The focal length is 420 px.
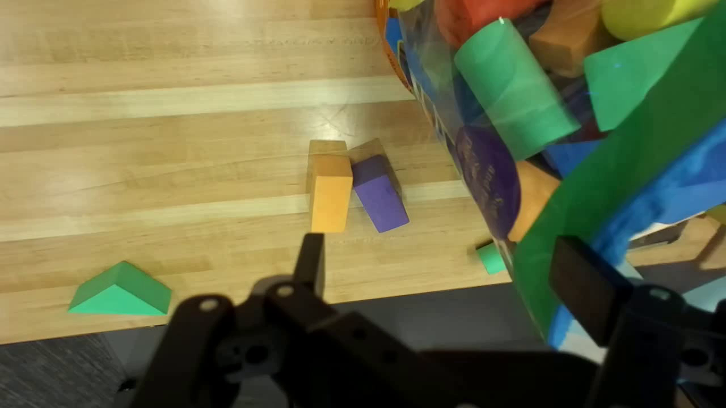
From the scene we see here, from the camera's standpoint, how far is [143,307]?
0.480 metres

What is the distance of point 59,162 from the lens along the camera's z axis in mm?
397

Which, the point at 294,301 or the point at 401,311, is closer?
the point at 294,301

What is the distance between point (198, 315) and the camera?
101mm

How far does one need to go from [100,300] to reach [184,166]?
189 mm

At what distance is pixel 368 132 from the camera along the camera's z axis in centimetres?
43.3

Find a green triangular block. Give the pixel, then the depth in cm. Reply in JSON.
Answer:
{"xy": [119, 290], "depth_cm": 45.8}

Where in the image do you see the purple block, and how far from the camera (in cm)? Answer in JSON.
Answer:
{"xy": [381, 195], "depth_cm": 43.4}

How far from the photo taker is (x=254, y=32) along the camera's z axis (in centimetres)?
35.5

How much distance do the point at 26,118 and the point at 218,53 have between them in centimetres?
18.0

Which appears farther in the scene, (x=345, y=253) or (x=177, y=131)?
(x=345, y=253)

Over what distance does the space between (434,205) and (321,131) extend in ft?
0.549

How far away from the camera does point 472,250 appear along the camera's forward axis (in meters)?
0.554

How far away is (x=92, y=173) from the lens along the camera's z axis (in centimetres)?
40.7

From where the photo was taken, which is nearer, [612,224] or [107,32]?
[612,224]

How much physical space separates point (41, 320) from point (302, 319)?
57.9 centimetres

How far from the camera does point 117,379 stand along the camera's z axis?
2564 mm

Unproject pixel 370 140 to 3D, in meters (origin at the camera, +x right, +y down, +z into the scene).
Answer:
(0.007, -0.068, 0.440)

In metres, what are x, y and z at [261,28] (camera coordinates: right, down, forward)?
(-0.087, -0.150, 0.354)
